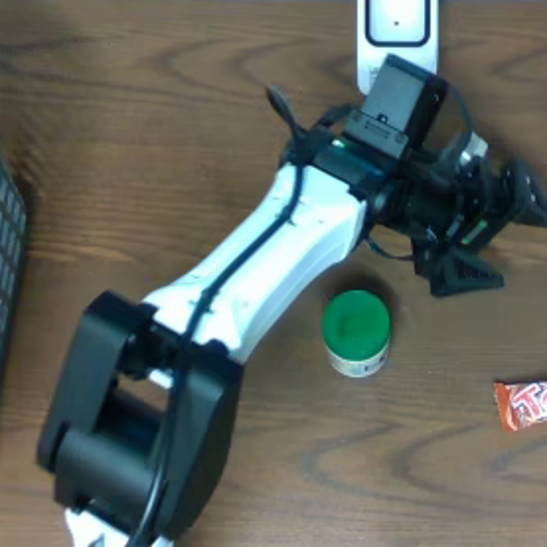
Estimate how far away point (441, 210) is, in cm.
72.7
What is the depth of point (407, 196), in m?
0.72
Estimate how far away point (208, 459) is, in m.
0.51
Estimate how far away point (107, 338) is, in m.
0.48
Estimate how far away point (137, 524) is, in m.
0.51
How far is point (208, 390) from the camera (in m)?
0.47
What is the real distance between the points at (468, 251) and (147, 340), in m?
0.33
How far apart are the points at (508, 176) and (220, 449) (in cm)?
34.8
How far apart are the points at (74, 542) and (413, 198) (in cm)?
35.6
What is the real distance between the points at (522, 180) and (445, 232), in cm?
7.4
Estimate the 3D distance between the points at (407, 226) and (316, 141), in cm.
12.6
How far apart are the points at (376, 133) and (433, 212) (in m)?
0.09
